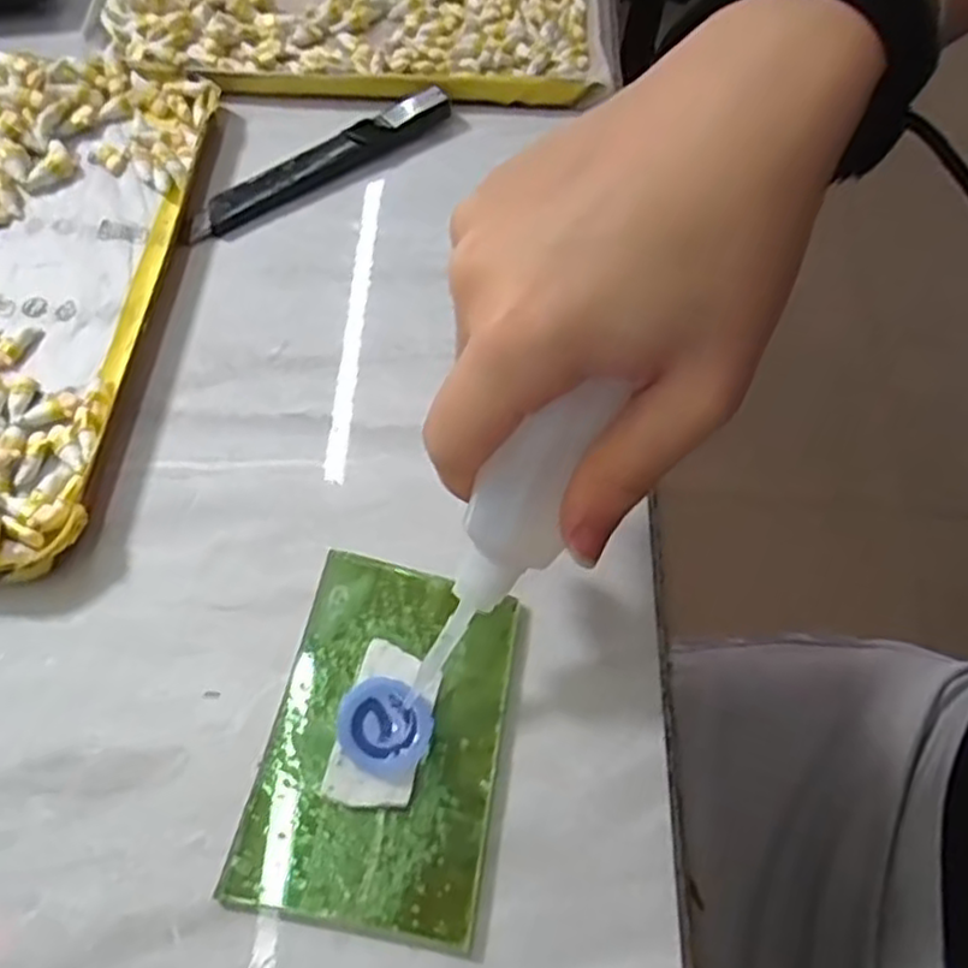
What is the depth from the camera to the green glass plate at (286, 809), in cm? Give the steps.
Opposite edges: (419, 572), (341, 932)
Physical size across the view ≈ 10.9 cm
Apparent size = √((419 - 341)² + (932 - 572)²) = 368 px
Focal length ≈ 800 px
Distance from the camera = focal length · physical size / apparent size = 800 · 10.9 / 368 = 23.7 cm
